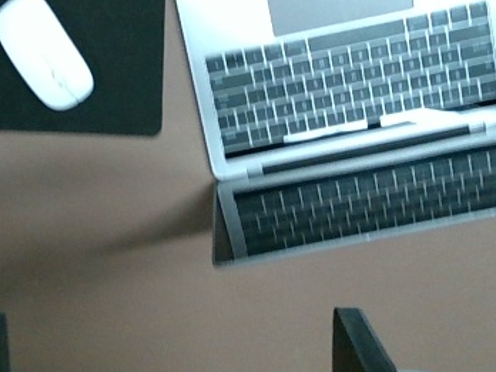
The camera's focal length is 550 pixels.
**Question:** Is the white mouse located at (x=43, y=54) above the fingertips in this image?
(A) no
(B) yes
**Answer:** (B) yes

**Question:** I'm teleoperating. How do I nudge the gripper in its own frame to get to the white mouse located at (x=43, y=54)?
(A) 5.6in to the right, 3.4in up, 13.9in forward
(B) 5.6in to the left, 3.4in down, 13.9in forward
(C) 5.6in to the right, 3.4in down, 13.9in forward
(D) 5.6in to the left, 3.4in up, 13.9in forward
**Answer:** (D) 5.6in to the left, 3.4in up, 13.9in forward

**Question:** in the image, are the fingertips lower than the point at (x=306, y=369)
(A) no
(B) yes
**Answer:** (A) no

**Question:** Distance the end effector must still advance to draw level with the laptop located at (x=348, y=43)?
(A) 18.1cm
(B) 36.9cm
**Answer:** (B) 36.9cm

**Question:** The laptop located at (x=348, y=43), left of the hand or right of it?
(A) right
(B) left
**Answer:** (A) right

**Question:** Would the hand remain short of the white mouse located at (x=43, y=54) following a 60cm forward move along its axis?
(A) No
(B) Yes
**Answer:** (A) No

